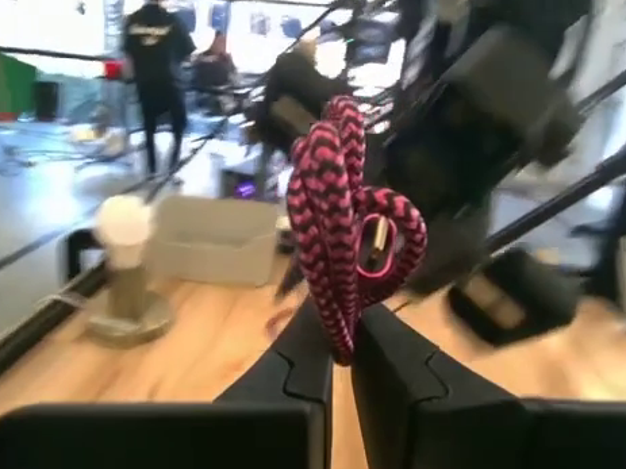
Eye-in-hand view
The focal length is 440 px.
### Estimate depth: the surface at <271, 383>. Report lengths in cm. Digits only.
6.3

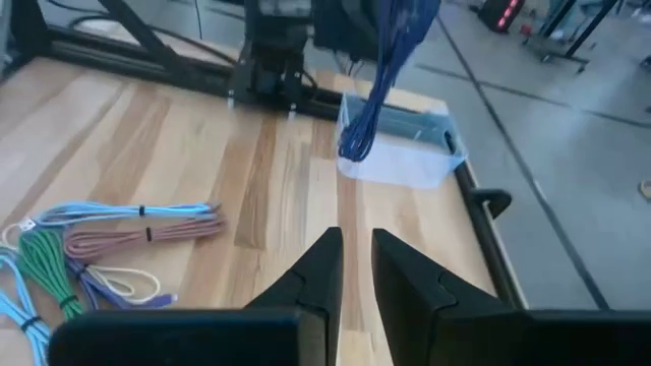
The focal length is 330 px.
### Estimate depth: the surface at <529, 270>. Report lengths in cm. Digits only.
170.7

